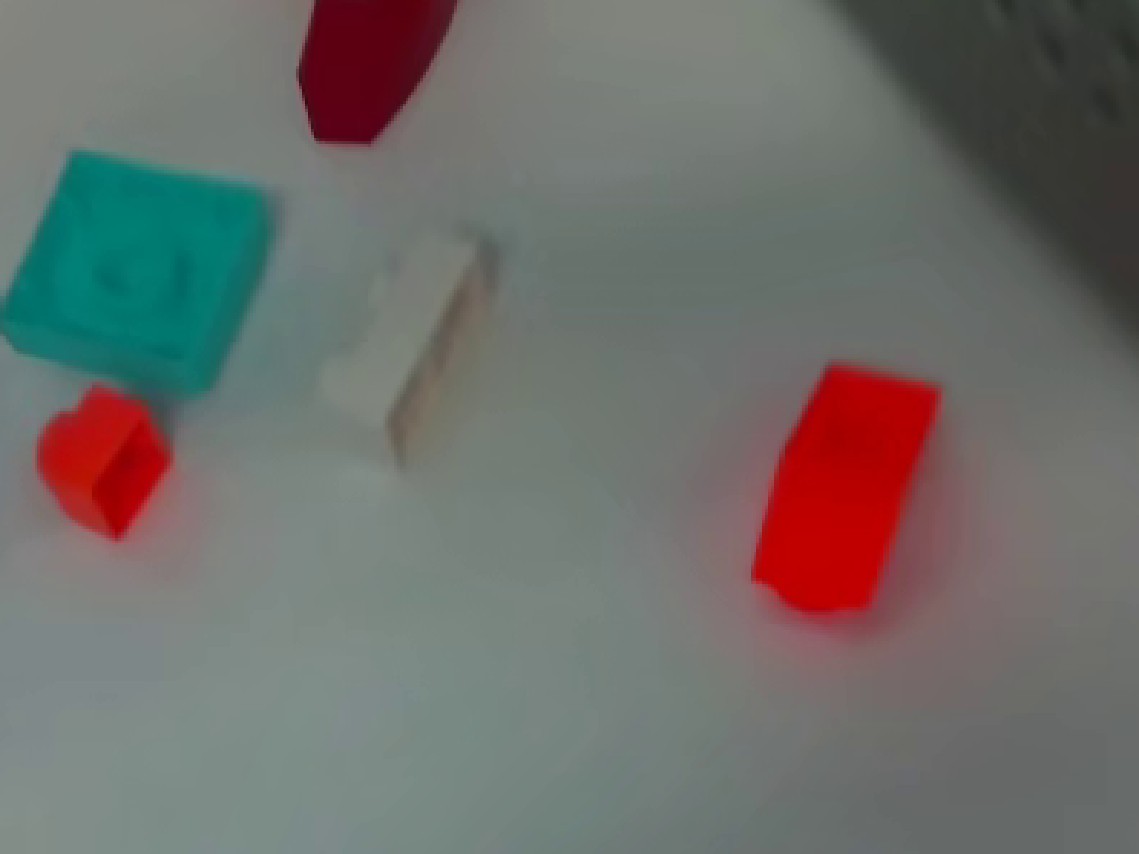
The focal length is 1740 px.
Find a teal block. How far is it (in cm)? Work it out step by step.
Position in the image: (136, 280)
Edge pixels: (35, 234), (244, 305)
Apparent size = sqrt((244 - 35)^2 + (305 - 234)^2) = 221 px
Real size ≈ 3.4 cm
Distance from the camera = focal length * real size / apparent size = 1740 * 3.4 / 221 = 26.8 cm
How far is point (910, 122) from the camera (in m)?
0.261
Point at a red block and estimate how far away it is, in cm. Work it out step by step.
Position in the image: (852, 452)
Edge pixels: (800, 607), (878, 375)
Apparent size = sqrt((878 - 800)^2 + (607 - 375)^2) = 245 px
Real size ≈ 3.2 cm
Distance from the camera = focal length * real size / apparent size = 1740 * 3.2 / 245 = 22.7 cm
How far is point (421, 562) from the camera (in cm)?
25.0
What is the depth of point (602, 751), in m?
0.235
